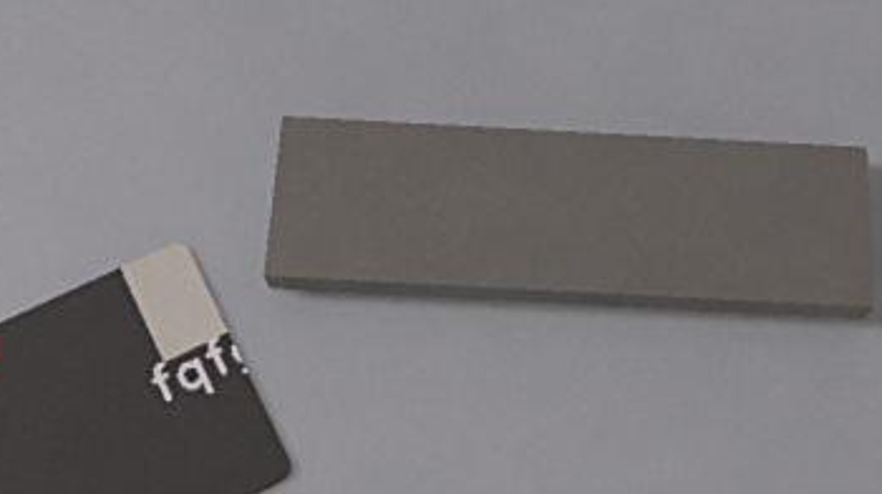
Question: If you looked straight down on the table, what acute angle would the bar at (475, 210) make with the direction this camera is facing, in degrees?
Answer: 82

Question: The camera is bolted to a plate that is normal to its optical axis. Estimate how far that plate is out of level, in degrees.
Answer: 21

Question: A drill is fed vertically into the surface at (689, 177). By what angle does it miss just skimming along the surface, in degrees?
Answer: 90

